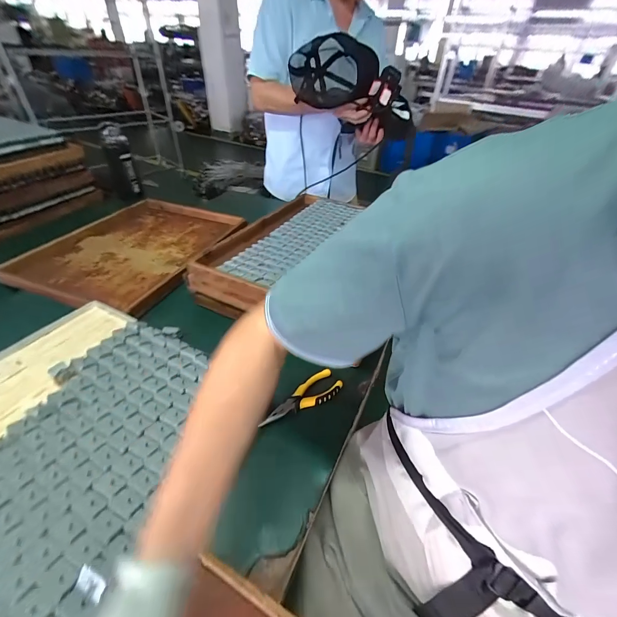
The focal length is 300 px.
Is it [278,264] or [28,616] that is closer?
[28,616]

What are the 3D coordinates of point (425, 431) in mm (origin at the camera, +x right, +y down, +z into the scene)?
(107, 112, 277)

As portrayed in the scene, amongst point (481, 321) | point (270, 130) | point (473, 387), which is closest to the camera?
point (481, 321)

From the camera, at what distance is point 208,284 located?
61.4 cm

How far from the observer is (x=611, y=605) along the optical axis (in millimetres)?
189

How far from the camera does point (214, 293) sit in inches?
24.50

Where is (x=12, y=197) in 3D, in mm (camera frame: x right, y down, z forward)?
(-825, -310, 847)

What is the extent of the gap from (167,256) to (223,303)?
302 millimetres

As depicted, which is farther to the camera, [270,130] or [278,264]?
[270,130]

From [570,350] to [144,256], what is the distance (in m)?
0.88

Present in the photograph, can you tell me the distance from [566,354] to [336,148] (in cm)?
107.7

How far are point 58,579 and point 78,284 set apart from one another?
591 millimetres

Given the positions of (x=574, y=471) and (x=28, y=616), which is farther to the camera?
(x=28, y=616)

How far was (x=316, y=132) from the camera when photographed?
3.348ft

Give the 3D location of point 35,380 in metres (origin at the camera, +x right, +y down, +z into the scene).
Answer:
(-0.419, 0.111, 0.467)

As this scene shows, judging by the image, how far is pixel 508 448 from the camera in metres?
0.20

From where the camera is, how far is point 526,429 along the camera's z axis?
0.19 metres

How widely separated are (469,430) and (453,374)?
1.75 inches

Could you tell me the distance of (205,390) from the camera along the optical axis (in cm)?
30.3

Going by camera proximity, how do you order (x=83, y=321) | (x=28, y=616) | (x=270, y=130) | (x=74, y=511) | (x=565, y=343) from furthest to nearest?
(x=270, y=130), (x=83, y=321), (x=74, y=511), (x=28, y=616), (x=565, y=343)

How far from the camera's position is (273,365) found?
32.9 cm

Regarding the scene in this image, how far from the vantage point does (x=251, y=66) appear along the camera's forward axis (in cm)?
92.4

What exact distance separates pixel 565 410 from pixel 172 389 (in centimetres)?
44.4
